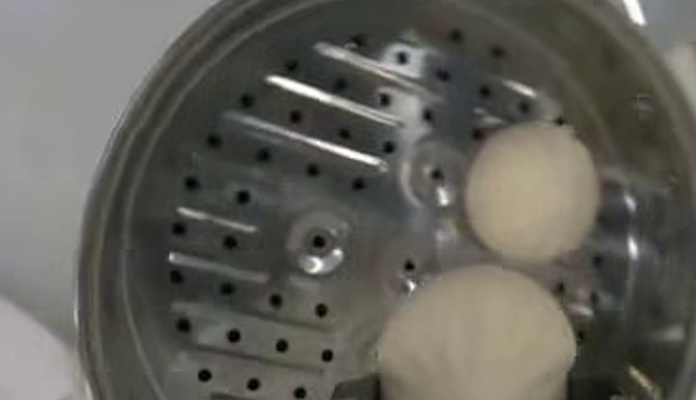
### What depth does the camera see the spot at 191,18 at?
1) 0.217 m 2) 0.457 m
2

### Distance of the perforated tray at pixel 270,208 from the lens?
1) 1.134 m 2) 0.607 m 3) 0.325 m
3

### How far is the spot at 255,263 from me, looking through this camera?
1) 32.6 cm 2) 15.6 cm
1

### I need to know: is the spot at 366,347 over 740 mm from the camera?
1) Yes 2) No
2

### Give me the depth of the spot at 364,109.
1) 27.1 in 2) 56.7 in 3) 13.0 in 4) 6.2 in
3

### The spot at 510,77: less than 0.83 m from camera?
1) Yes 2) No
1

